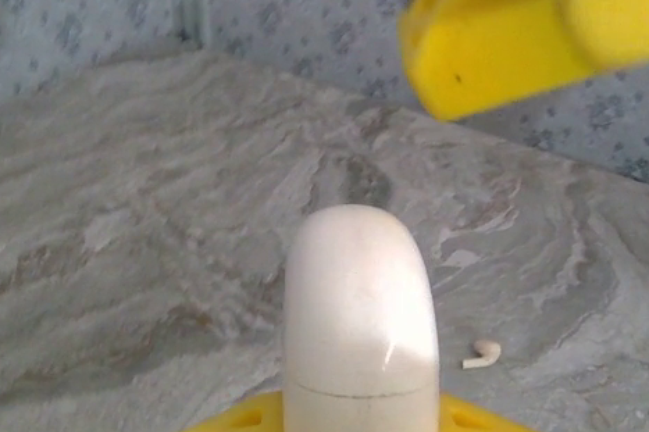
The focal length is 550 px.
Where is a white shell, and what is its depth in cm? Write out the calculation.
Position in the image: (359, 338)
Opposite edges: (285, 372), (438, 372)
Size in pixels = 438 - 285 = 153 px
Actual size ≈ 1.9 cm
Distance from the camera = focal length * actual size / size in pixels = 550 * 1.9 / 153 = 6.8 cm
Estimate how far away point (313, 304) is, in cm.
6.7
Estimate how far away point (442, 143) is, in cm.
60.5
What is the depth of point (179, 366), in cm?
34.8
